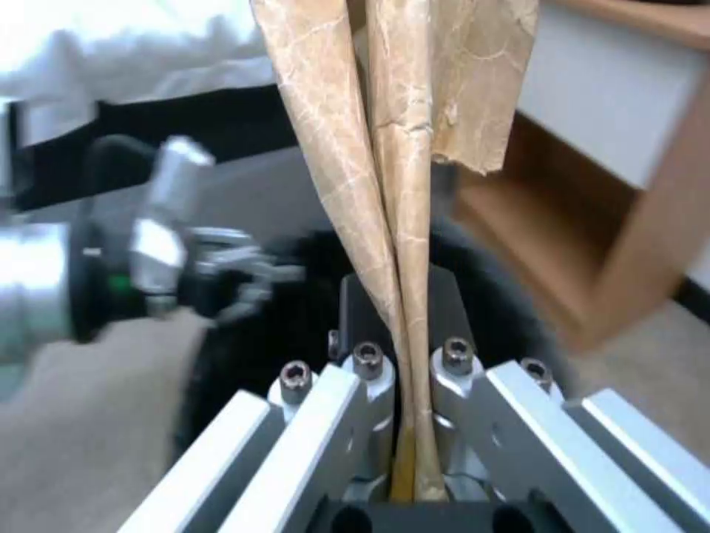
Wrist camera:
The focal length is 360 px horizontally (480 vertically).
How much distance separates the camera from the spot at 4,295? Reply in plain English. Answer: The range from the camera to the spot at 4,295 is 0.223 m.
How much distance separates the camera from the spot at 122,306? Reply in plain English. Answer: The range from the camera to the spot at 122,306 is 0.260 m.
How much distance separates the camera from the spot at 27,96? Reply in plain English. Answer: The range from the camera to the spot at 27,96 is 0.476 m.
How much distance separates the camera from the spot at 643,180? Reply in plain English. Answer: The range from the camera to the spot at 643,180 is 0.536 m.
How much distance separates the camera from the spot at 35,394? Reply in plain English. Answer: The range from the camera to the spot at 35,394 is 0.632 m.
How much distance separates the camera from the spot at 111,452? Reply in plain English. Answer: The range from the camera to the spot at 111,452 is 0.574 m.
